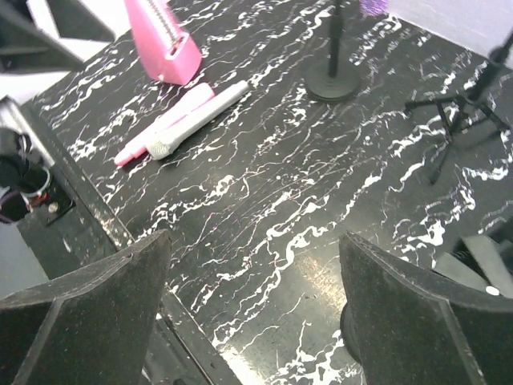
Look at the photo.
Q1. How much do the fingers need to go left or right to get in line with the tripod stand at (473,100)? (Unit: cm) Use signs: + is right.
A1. +30.5

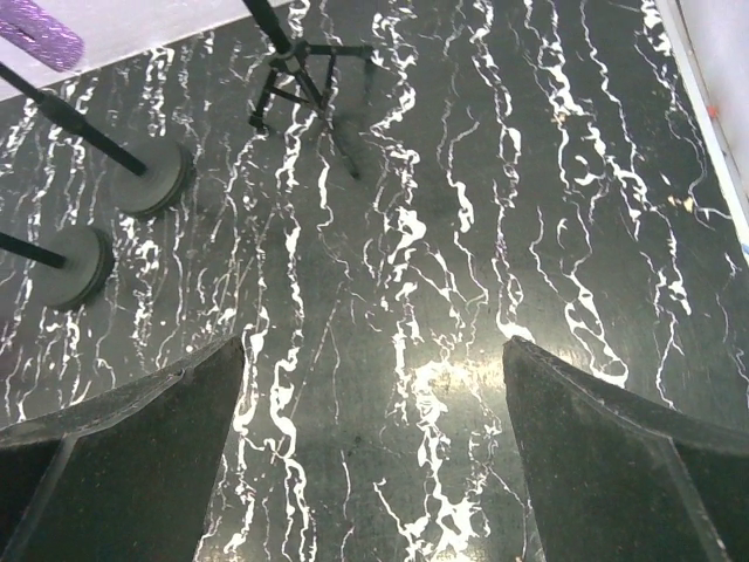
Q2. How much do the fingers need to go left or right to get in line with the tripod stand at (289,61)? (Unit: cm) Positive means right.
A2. -7.9

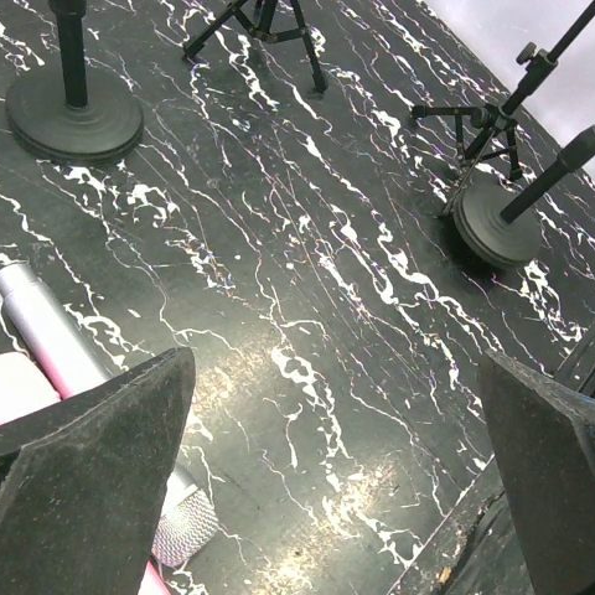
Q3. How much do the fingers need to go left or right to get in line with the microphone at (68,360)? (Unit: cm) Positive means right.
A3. -18.1

